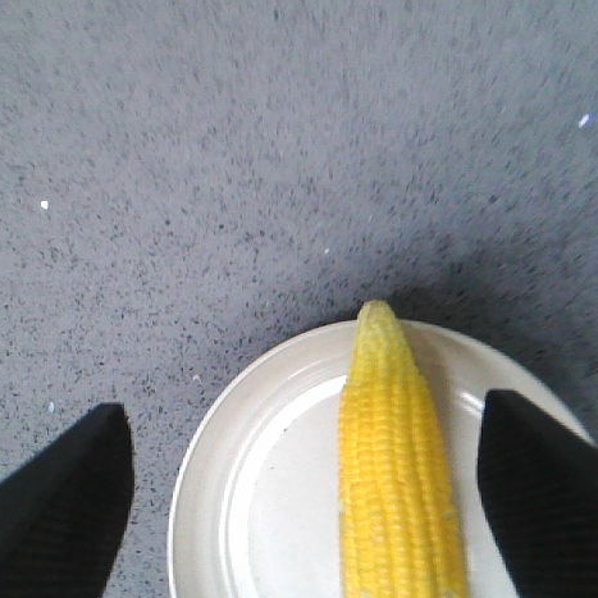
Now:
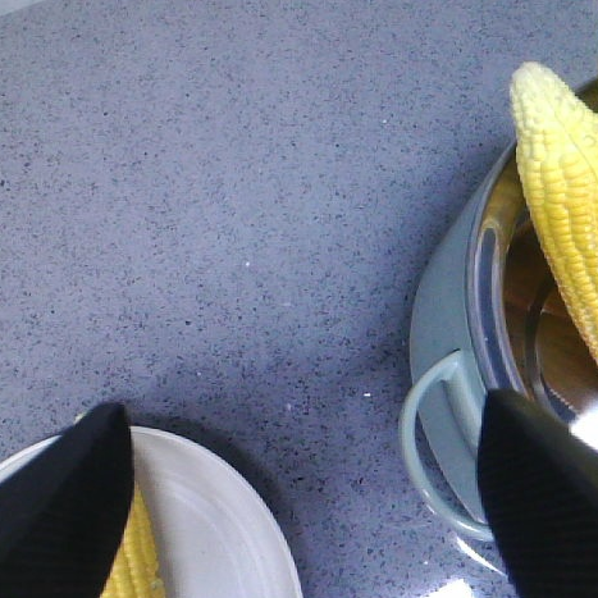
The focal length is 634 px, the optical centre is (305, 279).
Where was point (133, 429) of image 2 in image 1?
[426, 327]
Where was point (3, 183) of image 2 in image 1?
[280, 21]
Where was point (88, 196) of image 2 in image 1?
[376, 34]
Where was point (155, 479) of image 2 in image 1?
[447, 387]
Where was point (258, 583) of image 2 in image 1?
hidden
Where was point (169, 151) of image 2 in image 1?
out of view
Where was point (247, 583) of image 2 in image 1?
hidden
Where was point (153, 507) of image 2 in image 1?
[442, 418]
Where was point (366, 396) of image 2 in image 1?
out of view
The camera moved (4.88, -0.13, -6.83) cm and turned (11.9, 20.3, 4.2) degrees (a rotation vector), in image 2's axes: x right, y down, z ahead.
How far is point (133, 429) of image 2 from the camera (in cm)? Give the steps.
In image 1: (426, 327)
Lens distortion: small
Corrected for the turn = (426, 327) rotated by (-11.9, -20.3, -4.2) degrees = (207, 463)
Shift in x = 207 - 133 = 74 px
Pixels from centre = 207 - 305 = -98 px
Depth = (focal length × move right - pixels from centre × move ahead) / shift = (634 × 4.88 - (-98) × (-6.83)) / 74 = (3093.92 - 669.34) / 74 = 2424.58 / 74 = 32.8 cm
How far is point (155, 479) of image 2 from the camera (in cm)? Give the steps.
In image 1: (447, 387)
Lens distortion: small
Corrected for the turn = (447, 387) rotated by (-11.9, -20.3, -4.2) degrees = (233, 524)
Shift in x = 233 - 155 = 78 px
Pixels from centre = 233 - 305 = -72 px
Depth = (focal length × move right - pixels from centre × move ahead) / shift = (634 × 4.88 - (-72) × (-6.83)) / 78 = (3093.92 - 491.76) / 78 = 2602.16 / 78 = 33.4 cm
